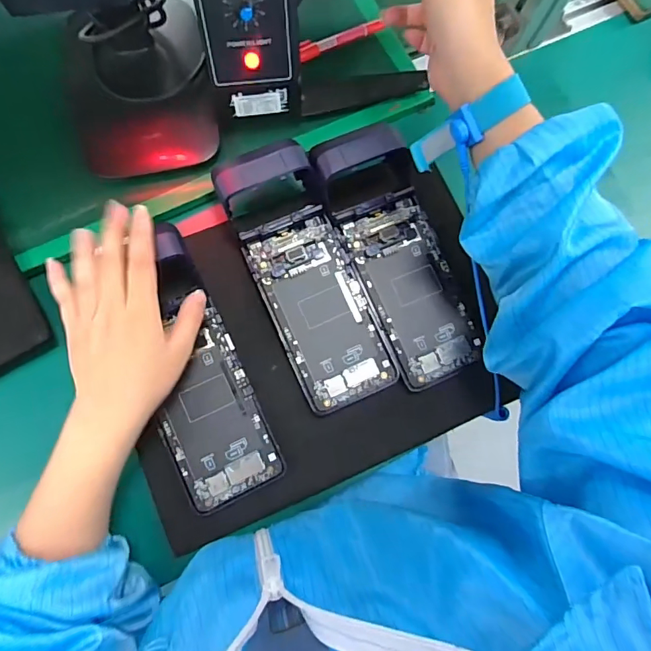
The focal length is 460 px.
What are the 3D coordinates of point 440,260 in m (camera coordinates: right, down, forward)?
(0.102, -0.058, 0.405)

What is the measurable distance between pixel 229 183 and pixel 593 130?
0.260 m

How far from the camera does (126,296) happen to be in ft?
1.018

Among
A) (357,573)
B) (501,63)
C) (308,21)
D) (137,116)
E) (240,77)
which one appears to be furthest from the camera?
(308,21)

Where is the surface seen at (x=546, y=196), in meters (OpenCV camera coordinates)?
(0.143, -0.083, 0.295)

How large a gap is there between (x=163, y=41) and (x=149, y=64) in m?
0.028

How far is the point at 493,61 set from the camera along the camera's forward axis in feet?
0.955

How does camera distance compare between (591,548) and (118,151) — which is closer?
(591,548)

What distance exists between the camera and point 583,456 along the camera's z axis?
0.237 metres

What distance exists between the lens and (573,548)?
211 mm

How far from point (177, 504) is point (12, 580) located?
0.116 metres

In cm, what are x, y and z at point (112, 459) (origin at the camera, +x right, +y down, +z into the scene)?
(-14.2, 8.9, 30.5)

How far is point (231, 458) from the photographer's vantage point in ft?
1.189

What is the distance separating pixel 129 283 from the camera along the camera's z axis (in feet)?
1.023

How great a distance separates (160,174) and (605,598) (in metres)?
0.428

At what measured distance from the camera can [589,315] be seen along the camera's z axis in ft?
0.873

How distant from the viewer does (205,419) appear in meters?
0.368

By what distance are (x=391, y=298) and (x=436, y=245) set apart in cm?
6.5

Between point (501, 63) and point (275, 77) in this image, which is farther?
point (275, 77)

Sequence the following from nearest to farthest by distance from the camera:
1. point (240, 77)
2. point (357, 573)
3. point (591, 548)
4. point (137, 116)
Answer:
point (591, 548) < point (357, 573) < point (240, 77) < point (137, 116)

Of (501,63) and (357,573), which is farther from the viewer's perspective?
(501,63)

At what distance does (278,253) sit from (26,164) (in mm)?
233

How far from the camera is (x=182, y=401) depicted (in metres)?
0.369
